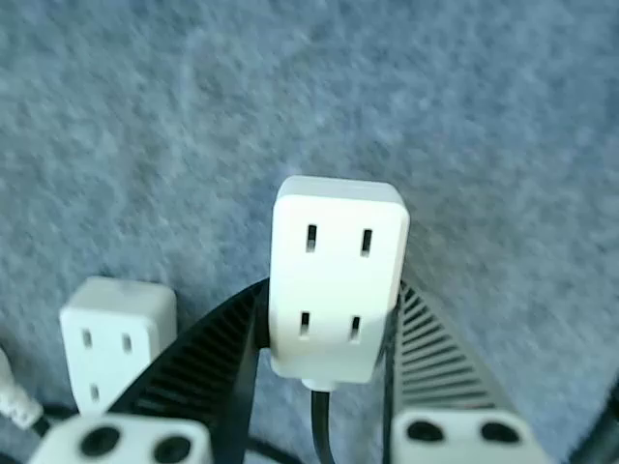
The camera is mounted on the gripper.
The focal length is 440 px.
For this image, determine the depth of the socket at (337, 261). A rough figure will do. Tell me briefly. Close to 11 centimetres.
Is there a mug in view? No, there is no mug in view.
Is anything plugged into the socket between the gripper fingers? No, its slots are all empty.
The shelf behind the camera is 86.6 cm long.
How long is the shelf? The shelf is 86.6 cm long.
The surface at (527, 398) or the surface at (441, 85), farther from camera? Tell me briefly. The surface at (527, 398) is the farther one.
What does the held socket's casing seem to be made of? It seems to be made of white plastic.
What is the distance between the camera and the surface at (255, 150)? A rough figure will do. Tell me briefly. 13 centimetres from the camera.
